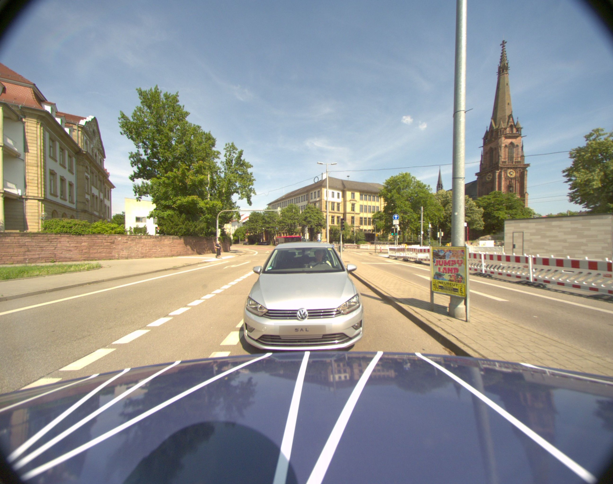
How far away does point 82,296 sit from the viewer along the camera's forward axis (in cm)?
739

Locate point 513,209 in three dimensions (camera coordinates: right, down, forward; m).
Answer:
(67.44, -11.60, 70.43)

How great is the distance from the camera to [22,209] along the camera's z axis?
22.4m

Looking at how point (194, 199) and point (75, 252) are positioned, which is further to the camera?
point (194, 199)

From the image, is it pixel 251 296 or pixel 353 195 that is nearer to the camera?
pixel 251 296

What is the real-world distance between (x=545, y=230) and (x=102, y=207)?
63.4 m

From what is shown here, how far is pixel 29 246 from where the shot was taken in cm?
1508

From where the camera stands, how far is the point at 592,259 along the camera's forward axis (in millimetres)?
10273

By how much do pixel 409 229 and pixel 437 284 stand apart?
5754cm

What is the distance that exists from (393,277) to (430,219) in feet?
187

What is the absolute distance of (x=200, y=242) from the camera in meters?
27.3

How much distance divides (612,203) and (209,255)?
57.5 meters

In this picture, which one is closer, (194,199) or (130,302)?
(130,302)

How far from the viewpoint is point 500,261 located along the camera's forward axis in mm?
9142

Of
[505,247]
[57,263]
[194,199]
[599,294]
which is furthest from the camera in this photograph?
[194,199]

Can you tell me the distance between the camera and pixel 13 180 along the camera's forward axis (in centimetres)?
2209

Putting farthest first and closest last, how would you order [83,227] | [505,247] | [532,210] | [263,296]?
[532,210], [83,227], [505,247], [263,296]

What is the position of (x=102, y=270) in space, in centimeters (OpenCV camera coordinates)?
(-1224, 155, 1283)

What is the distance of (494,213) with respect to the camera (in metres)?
68.3

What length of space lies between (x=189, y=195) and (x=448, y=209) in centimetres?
5944

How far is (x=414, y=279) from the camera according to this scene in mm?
9263

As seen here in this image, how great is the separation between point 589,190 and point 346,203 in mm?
49945

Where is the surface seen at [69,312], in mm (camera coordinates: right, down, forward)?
(-6238, 1769, 5637)
